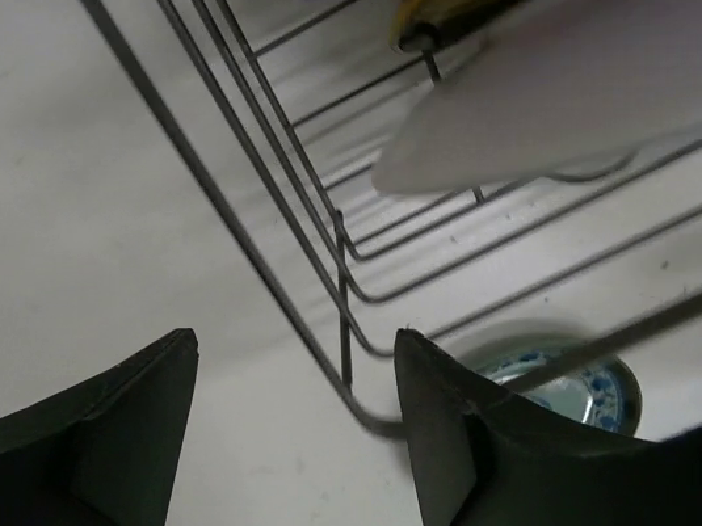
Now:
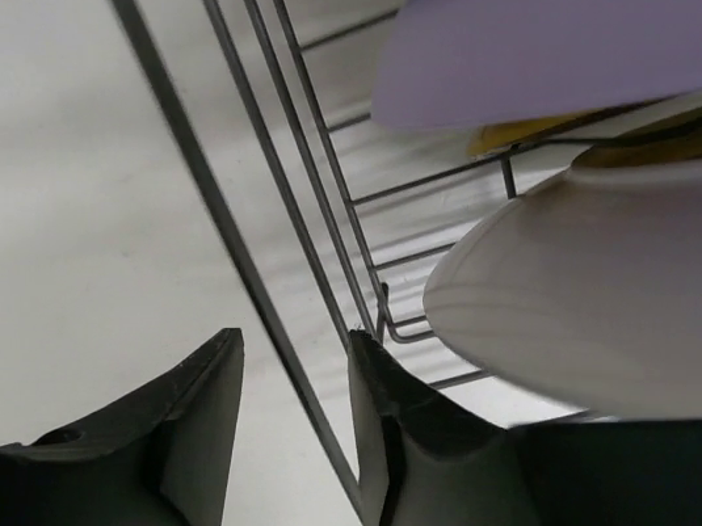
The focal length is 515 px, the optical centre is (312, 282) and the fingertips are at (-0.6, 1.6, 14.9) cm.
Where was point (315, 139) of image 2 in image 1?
[247, 70]
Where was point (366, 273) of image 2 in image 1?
[319, 199]
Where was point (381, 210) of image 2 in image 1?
[320, 136]
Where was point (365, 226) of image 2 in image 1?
[309, 151]
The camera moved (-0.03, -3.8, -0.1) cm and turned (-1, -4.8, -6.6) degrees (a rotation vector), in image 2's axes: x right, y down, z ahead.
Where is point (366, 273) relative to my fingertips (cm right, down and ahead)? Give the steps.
In image 1: (319, 199)
Lens distortion: small
Without the rotation = (319, 199) rotated by (1, 4.8, 6.6) degrees = (372, 193)
Disparity in y = 193 - 273 = -80 px
Pixels from centre = 193 - 282 = -89 px
Depth = (focal length * move down - pixels from centre * move ahead) / disparity = (515 * (-3.8) - (-89) * (-0.1)) / (-80) = (-1957 - 8.9) / (-80) = -1965.9 / (-80) = 24.6 cm
Right of the camera = (x - centre x) * depth / focal length = (366 - 312) * 24.6 / 515 = 2.6 cm
Down from the camera = (y - centre y) * depth / focal length = (273 - 282) * 24.6 / 515 = -0.4 cm
Offset = (right, down, depth) - fingertips = (2.6, -0.4, 24.6) - (-0.6, 1.6, 14.9) = (3.2, -2.0, 9.7) cm
Between the fingers? no
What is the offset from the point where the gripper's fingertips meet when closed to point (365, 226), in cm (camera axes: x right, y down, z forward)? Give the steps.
In image 1: (309, 151)
Lens distortion: small
Without the rotation = (309, 151) rotated by (1, 4.8, 6.6) degrees = (368, 144)
Disparity in y = 144 - 226 = -82 px
Pixels from centre = 144 - 282 = -138 px
Depth = (focal length * move down - pixels from centre * move ahead) / disparity = (515 * (-3.8) - (-138) * (-0.1)) / (-82) = (-1957 - 13.8) / (-82) = -1970.8 / (-82) = 24.0 cm
Right of the camera = (x - centre x) * depth / focal length = (365 - 312) * 24.0 / 515 = 2.5 cm
Down from the camera = (y - centre y) * depth / focal length = (226 - 282) * 24.0 / 515 = -2.6 cm
Offset = (right, down, depth) - fingertips = (2.5, -2.6, 24.0) - (-0.6, 1.6, 14.9) = (3.1, -4.2, 9.1) cm
Between the fingers? no
